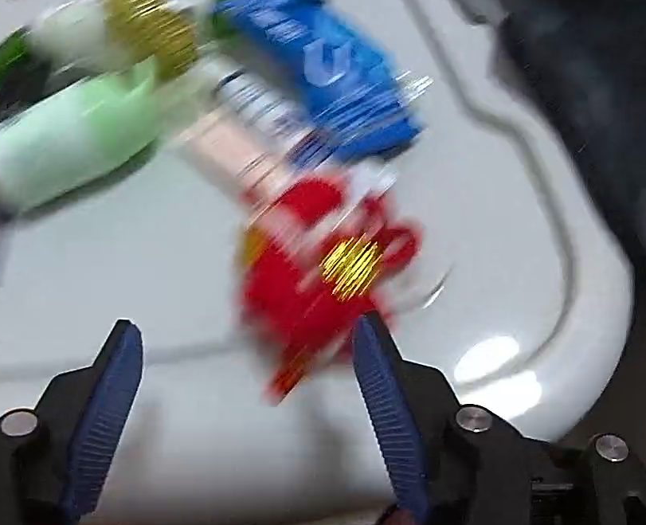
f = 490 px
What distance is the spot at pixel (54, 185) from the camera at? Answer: Somewhere near 8.1 inches.
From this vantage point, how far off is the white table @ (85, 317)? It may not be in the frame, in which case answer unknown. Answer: About 7.8 inches from the camera.
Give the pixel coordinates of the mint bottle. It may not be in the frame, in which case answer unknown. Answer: (69, 134)
